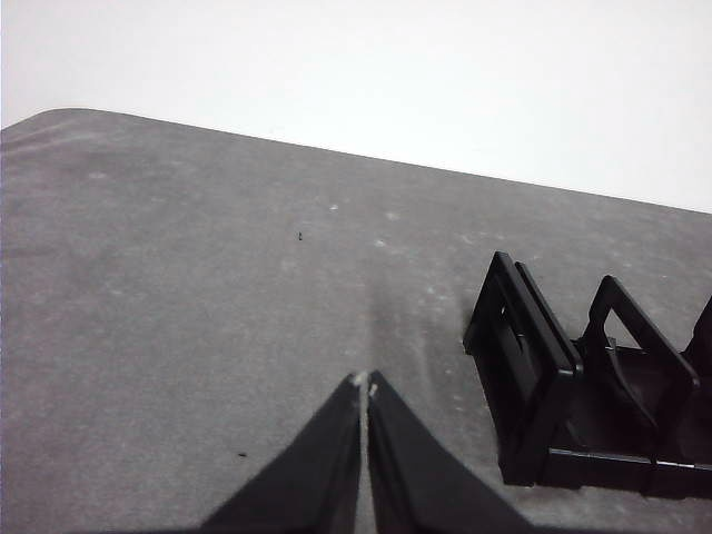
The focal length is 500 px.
### the spot at pixel (515, 384) vs the spot at pixel (673, 198), which is further away
spot at pixel (673, 198)

### Which is nearer to us in this shot, the spot at pixel (124, 241) or the spot at pixel (369, 105)?
spot at pixel (124, 241)

### From where this photo was taken, how far away is the spot at pixel (83, 500), in centimeters? Number only.
22.4

### For this image, determine the depth of the spot at pixel (631, 474). Report lengths in centimeters. Number only.
27.8

### What's the range from the camera to the spot at pixel (486, 322), in centimeters? Number only.
34.8

### How far is the spot at pixel (369, 105) away from the spot at pixel (83, 500), in centimeters? Number only.
58.2

### Please compute the straight-line distance between the spot at pixel (673, 198) and the spot at pixel (515, 384). Report lengths in centimeters. Number only.
60.7

